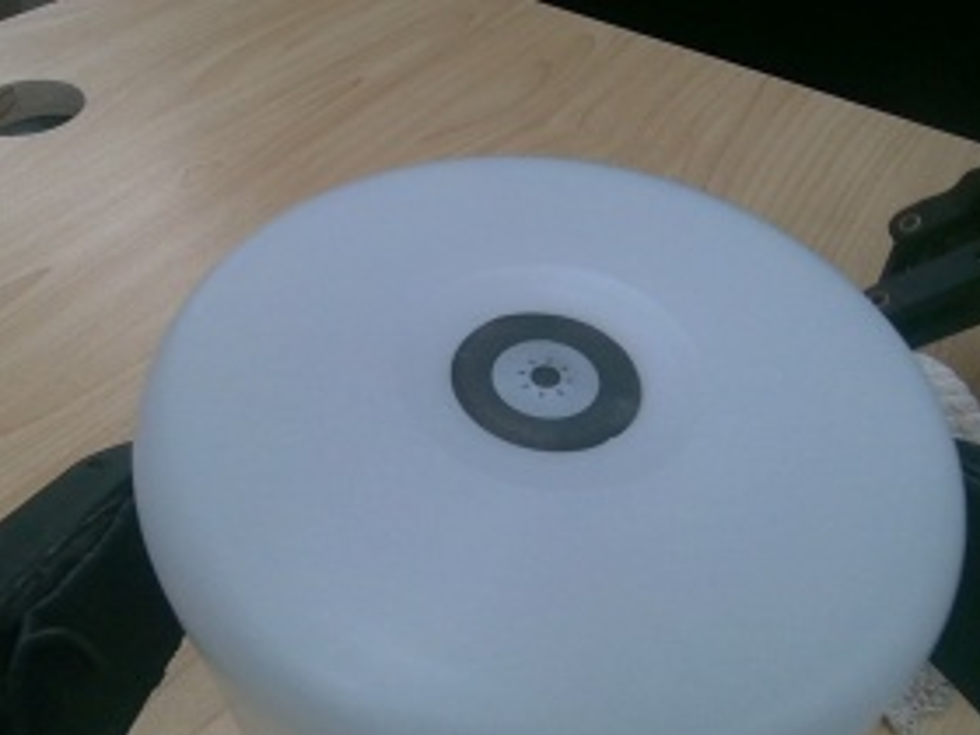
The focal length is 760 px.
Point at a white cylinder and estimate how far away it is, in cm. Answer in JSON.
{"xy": [551, 467], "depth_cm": 5.6}
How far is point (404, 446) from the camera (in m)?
0.06
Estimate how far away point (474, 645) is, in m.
0.05
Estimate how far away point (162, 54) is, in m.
0.37
